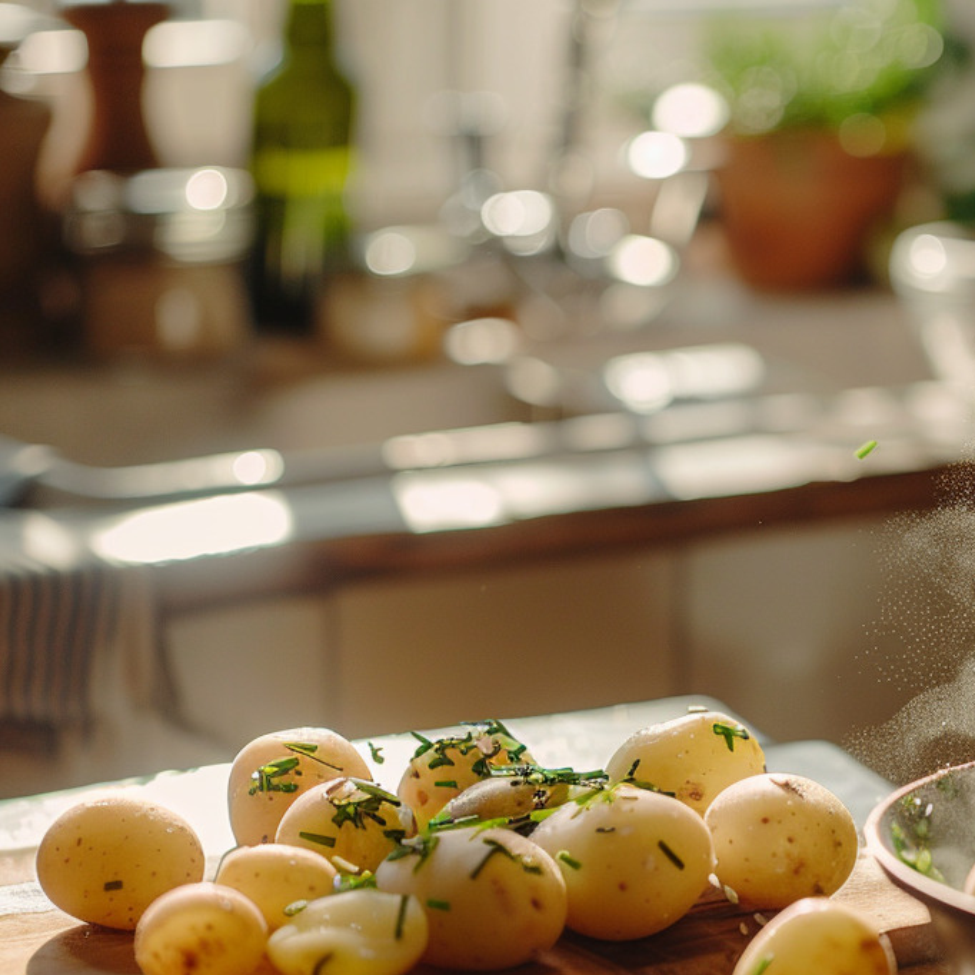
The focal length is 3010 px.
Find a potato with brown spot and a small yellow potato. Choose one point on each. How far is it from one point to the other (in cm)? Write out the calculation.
Potato with brown spot: at (116, 858), depth: about 94.0 cm
Small yellow potato: at (481, 895), depth: about 88.9 cm
Gap across the image: about 12.1 cm
Depth gap = 94.0 - 88.9 = 5.1 cm
Total distance = sqrt(gap across the image^2 + depth gap^2) = sqrt(12.1^2 + 5.1^2) = 13.1 cm
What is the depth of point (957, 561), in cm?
108.6
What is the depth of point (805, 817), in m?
0.958
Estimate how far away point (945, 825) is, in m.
0.929
